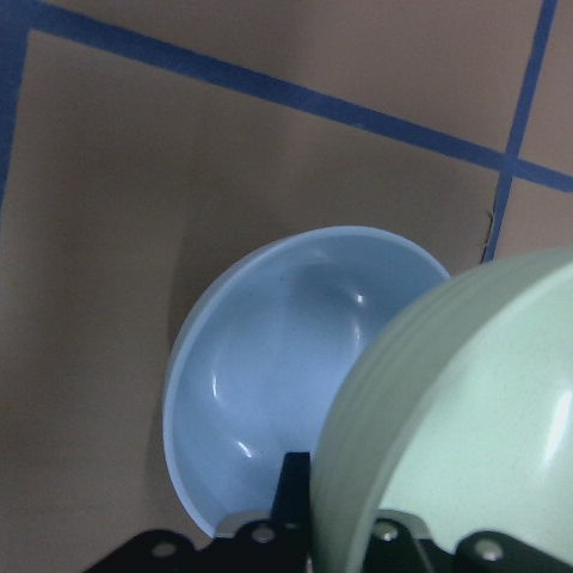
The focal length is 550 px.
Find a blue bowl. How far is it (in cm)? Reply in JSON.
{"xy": [270, 343], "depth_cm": 24.8}
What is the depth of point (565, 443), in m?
0.175
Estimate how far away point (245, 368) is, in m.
0.245
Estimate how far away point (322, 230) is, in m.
0.192
